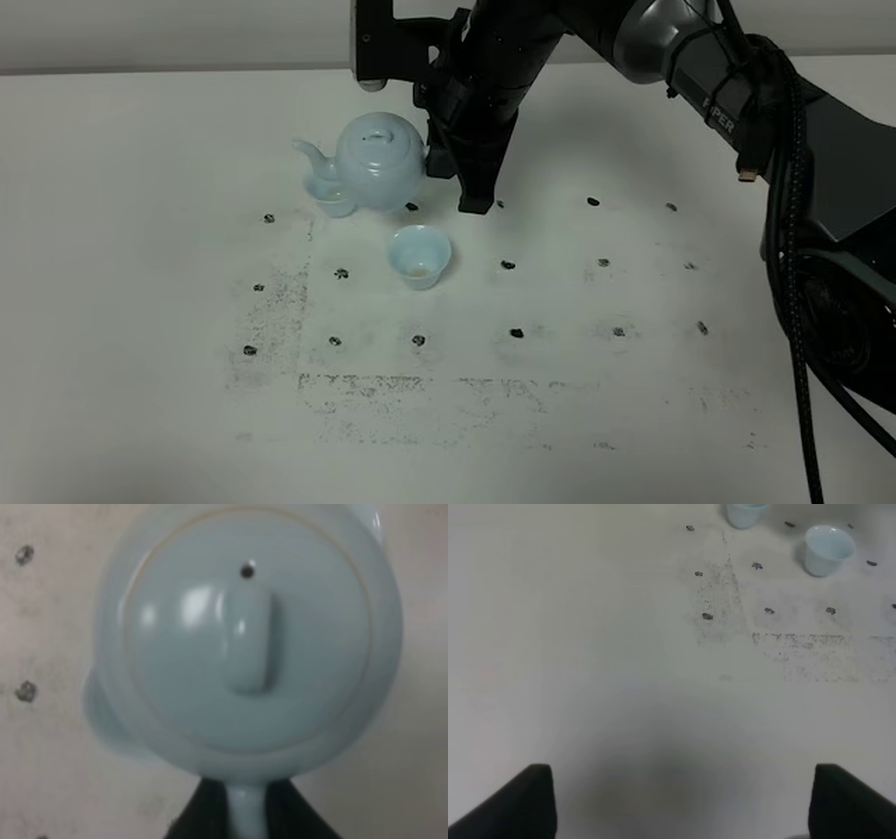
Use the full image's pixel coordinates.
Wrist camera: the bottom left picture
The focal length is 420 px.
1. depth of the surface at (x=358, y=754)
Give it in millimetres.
254 millimetres
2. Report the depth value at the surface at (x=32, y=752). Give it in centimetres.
22.2 centimetres
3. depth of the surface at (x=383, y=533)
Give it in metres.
0.250 metres
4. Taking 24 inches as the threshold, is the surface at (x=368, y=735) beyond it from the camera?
no
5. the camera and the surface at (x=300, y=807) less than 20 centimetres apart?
yes
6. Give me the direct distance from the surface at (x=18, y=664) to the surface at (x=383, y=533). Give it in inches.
8.5 inches
